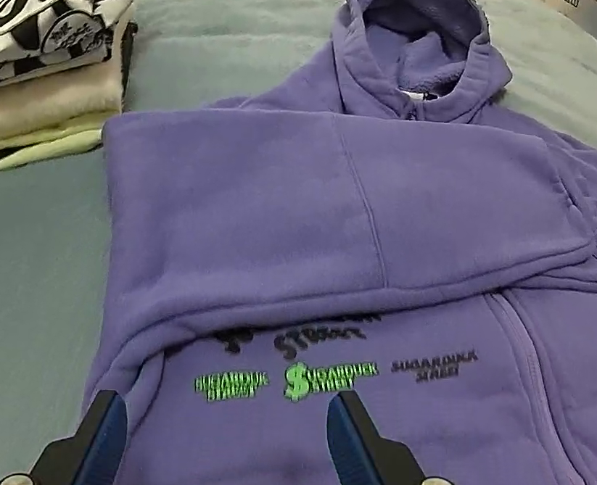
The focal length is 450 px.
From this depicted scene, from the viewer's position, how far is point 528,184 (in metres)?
0.324

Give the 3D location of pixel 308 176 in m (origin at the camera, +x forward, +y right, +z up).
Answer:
(0.289, 0.007, 0.043)

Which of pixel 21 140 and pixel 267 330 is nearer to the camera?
pixel 267 330

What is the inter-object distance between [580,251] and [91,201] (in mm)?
356

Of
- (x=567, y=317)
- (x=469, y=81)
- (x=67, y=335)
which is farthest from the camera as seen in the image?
(x=469, y=81)

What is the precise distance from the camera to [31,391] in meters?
0.188

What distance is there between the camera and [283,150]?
306 millimetres

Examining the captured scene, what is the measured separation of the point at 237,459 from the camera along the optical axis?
0.175 m

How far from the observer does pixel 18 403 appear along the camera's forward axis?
0.597 feet

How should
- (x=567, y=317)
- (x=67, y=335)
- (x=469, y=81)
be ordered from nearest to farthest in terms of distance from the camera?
1. (x=67, y=335)
2. (x=567, y=317)
3. (x=469, y=81)

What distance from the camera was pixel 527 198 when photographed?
1.023ft

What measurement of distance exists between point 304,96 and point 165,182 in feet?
0.506

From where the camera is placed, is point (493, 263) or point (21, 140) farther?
point (21, 140)

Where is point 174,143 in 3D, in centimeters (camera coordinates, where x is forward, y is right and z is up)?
(29.3, -8.2, 6.8)

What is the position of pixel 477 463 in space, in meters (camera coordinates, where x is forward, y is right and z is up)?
(0.184, 0.090, -0.101)

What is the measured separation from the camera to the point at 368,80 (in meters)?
0.376

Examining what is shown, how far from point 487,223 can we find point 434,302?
77 millimetres

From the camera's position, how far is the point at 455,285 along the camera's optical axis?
25.1cm

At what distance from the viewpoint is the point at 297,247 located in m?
0.252

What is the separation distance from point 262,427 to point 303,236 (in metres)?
0.111

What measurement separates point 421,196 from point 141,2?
48.9 centimetres

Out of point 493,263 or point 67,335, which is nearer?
point 67,335

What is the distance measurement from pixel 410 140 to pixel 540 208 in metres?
0.113
